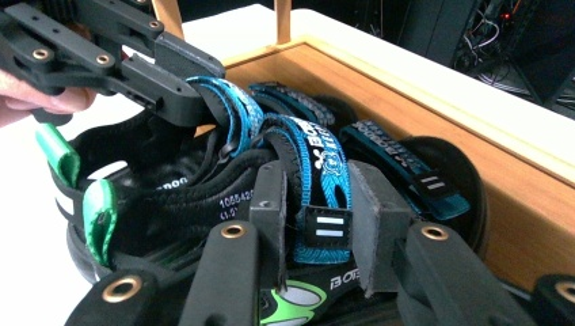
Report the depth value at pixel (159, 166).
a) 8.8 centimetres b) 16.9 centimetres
b

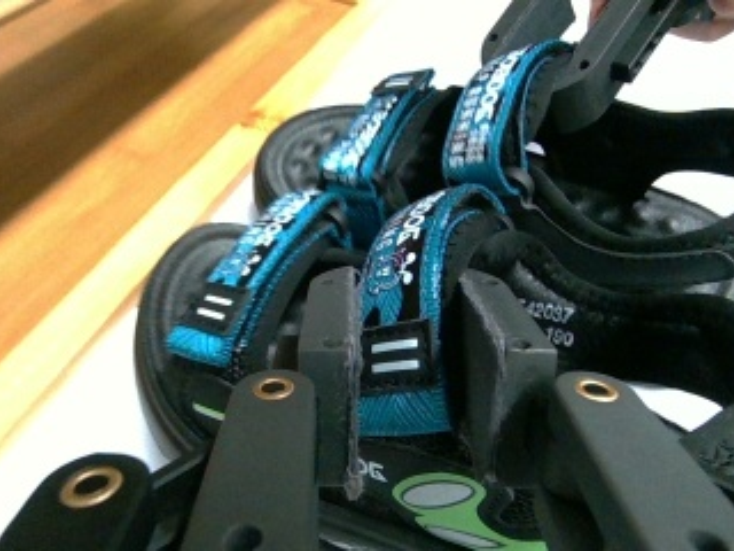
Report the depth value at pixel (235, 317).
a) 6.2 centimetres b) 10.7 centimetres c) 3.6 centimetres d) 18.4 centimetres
b

